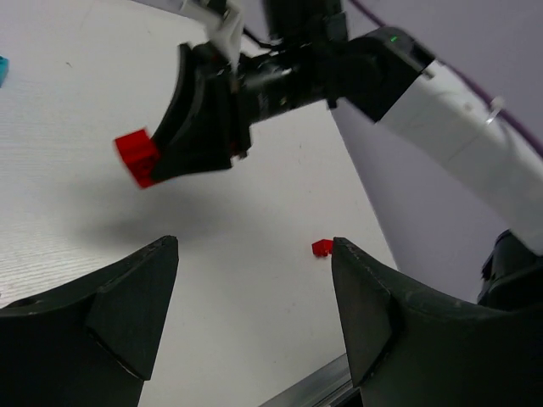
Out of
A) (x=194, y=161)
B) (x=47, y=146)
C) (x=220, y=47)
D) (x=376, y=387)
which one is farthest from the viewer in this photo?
(x=47, y=146)

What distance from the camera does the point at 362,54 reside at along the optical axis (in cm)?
26.8

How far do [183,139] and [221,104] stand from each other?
5.0 centimetres

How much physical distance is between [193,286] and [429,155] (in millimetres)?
333

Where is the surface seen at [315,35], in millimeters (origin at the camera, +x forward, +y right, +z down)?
(293, 44, -152)

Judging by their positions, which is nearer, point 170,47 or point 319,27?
point 319,27

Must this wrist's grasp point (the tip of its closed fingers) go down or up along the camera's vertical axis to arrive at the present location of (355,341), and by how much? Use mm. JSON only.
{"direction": "down", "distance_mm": 27}

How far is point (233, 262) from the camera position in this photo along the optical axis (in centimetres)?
50.9

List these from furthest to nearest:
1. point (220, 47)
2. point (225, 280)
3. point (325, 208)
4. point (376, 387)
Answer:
point (325, 208), point (225, 280), point (220, 47), point (376, 387)

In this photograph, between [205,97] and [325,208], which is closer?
[205,97]

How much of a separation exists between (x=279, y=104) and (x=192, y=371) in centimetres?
33.5

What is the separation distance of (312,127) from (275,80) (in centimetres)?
48.6

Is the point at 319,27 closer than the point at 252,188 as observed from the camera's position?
Yes

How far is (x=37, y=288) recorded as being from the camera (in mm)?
354

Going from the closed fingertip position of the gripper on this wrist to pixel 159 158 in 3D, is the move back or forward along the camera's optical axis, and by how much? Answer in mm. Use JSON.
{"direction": "forward", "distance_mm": 171}

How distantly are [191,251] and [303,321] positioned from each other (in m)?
0.220

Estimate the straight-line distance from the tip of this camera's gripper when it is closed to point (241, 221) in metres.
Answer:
0.400

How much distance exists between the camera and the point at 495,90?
63.8 centimetres

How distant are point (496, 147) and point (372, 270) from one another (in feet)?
0.766

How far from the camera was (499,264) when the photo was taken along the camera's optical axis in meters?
0.317

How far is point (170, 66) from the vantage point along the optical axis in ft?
1.930

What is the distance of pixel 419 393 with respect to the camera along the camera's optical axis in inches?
2.70

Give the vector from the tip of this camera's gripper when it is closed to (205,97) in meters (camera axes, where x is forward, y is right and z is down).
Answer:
(0.132, -0.045, -0.109)

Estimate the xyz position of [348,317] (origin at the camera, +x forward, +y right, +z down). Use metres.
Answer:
(0.117, 0.029, 0.039)

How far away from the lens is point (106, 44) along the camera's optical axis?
0.526 meters

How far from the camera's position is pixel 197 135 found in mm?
308

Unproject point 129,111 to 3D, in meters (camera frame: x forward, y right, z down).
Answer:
(0.504, -0.206, -0.145)
